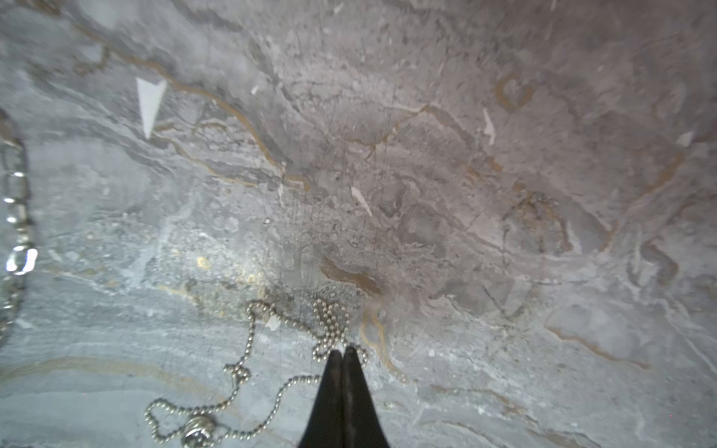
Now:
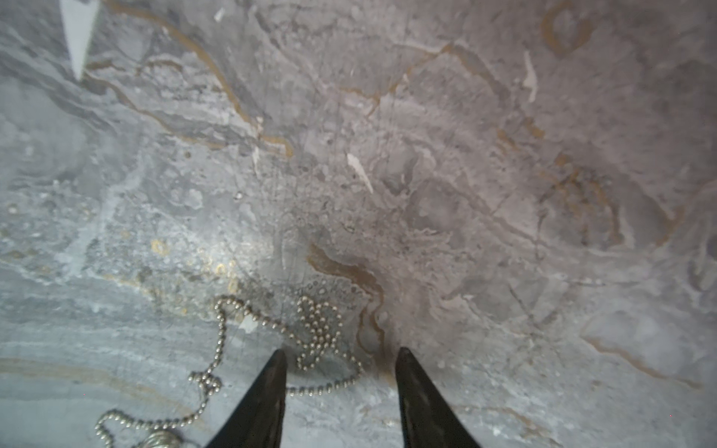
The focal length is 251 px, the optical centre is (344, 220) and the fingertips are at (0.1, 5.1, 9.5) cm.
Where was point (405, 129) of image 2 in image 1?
[395, 167]
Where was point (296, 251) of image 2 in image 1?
[312, 262]
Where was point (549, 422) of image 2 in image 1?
[525, 401]
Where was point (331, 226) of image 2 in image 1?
[339, 242]
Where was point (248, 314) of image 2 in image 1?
[273, 314]
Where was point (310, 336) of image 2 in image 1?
[323, 331]
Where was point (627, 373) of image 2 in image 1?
[587, 357]
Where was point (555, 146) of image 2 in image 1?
[512, 177]
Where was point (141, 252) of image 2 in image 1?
[189, 267]
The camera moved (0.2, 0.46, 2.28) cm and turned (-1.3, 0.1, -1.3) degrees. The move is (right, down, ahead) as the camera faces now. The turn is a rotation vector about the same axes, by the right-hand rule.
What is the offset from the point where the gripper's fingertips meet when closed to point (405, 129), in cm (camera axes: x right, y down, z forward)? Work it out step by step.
Same point in image 1: (395, 167)
Lens distortion: small
Corrected for the turn = (395, 167) rotated by (1.3, -0.1, 1.3) degrees = (396, 162)
Parallax in y = 162 - 129 = 33 px
Pixels from centre = 162 - 220 = -58 px
Depth = (focal length · move down - pixels from centre · move ahead) / parallax = (251 · 0.46 - (-58) · 2.28) / 33 = (115.46 - (-132.24)) / 33 = 247.7 / 33 = 7.5 cm
Right of the camera ≈ 1.8 cm
Down from the camera ≈ -2.5 cm
Offset = (right, down, depth) - fingertips = (1.8, -2.5, 7.5) - (0.1, 5.1, 9.5) = (1.7, -7.6, -2.0) cm
Between the fingers? no
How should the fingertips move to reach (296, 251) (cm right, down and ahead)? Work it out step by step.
Same point in image 1: (312, 262)
Lens distortion: small
Corrected for the turn = (312, 262) rotated by (1.3, -0.1, 1.3) degrees = (311, 255)
Parallax in x = 311 - 296 = 15 px
Pixels from centre = 311 - 344 = -33 px
Depth = (focal length · move right - pixels from centre · move ahead) / parallax = (251 · 0.2 - (-33) · 2.28) / 15 = (50.2 - (-75.24)) / 15 = 125.44 / 15 = 8.4 cm
Right of the camera = (x - centre x) · depth / focal length = (296 - 344) · 8.4 / 251 = -1.6 cm
Down from the camera = (y - centre y) · depth / focal length = (251 - 220) · 8.4 / 251 = 1.0 cm
Offset = (right, down, depth) - fingertips = (-1.6, 1.0, 8.4) - (0.1, 5.1, 9.5) = (-1.7, -4.1, -1.1) cm
Between the fingers? no
